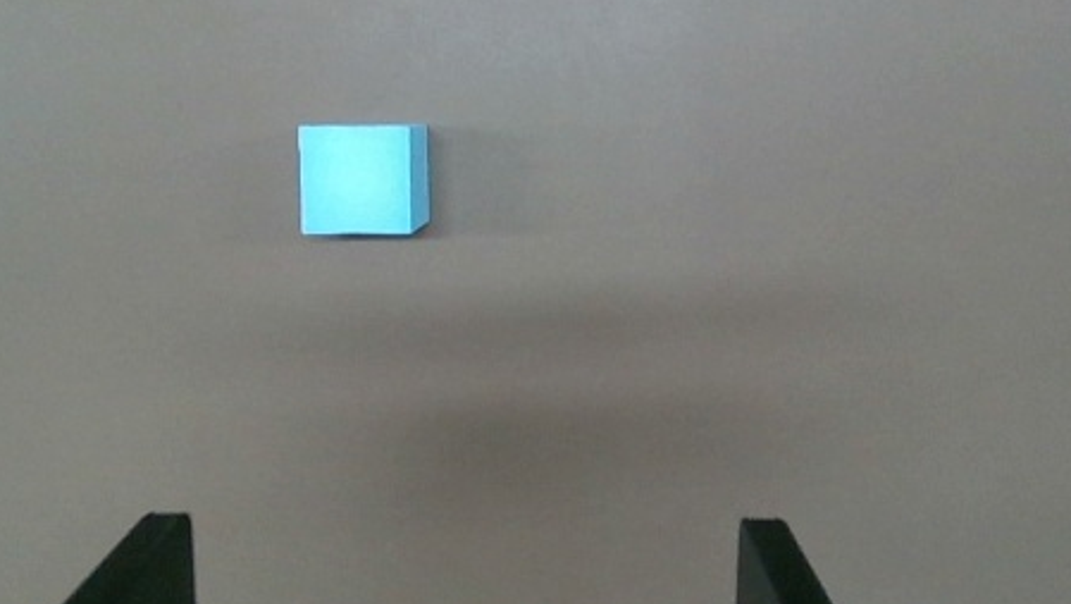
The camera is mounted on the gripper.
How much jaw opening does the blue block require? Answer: 0.068 m.
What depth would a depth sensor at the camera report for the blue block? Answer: 0.495 m.
